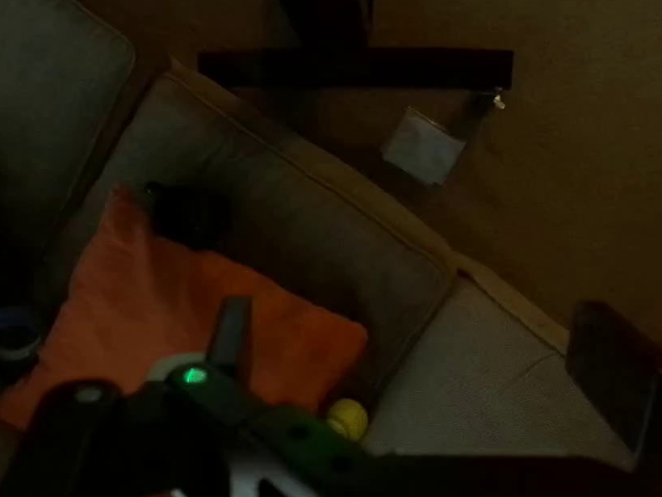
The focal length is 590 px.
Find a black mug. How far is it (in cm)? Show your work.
Location: (188, 214)
Edges: (150, 214), (230, 219)
Size in pixels = √((230 − 150)² + (219 − 214)²) = 80 px
Physical size ≈ 11.9 cm
Depth = focal length × physical size / size in pixels = 590 × 11.9 / 80 = 87.8 cm
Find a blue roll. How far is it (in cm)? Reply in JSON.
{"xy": [9, 334], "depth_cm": 86.4}
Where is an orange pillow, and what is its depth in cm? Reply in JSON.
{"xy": [122, 309], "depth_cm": 76.0}
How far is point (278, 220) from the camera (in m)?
0.88
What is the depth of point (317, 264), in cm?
87.0
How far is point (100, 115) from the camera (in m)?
0.91
